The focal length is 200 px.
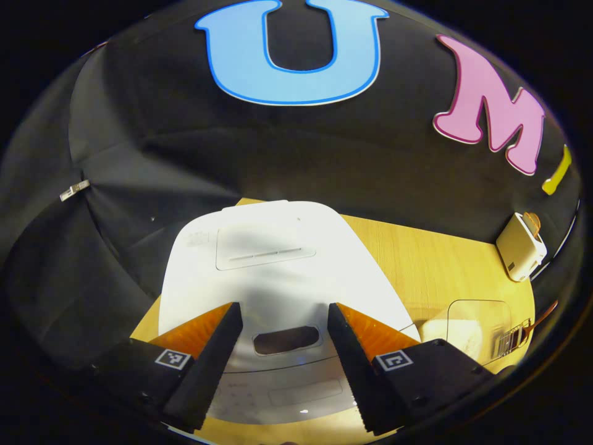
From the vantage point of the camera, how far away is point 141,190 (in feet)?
1.497

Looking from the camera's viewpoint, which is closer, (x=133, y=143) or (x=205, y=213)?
(x=133, y=143)

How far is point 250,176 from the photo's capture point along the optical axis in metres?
0.479

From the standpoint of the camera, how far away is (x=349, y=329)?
0.365ft

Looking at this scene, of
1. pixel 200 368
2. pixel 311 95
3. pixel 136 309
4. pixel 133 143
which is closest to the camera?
pixel 200 368

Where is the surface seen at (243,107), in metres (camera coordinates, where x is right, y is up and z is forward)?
(-0.096, 0.250, 0.307)

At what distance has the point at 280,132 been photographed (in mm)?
350

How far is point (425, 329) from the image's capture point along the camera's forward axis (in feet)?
0.841

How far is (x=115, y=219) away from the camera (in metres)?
0.423

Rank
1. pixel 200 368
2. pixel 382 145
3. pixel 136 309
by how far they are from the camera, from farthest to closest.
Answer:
pixel 136 309 > pixel 382 145 > pixel 200 368

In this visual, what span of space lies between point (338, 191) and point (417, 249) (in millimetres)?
289

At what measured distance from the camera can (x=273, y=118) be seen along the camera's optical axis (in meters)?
0.323

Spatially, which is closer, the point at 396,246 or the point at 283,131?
the point at 283,131

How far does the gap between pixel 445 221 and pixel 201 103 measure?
68.6 cm

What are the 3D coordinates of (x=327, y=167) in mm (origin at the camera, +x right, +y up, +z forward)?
(67, 134, 404)

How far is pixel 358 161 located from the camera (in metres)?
0.373

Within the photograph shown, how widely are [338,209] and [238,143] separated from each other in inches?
12.50

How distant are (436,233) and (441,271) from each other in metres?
0.159

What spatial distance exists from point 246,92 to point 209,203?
0.416 m

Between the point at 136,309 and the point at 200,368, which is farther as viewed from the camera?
the point at 136,309

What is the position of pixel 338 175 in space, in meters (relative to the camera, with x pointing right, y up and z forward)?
(0.094, 0.117, 0.419)

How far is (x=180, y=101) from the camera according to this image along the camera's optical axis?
0.292 m

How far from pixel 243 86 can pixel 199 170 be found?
300mm
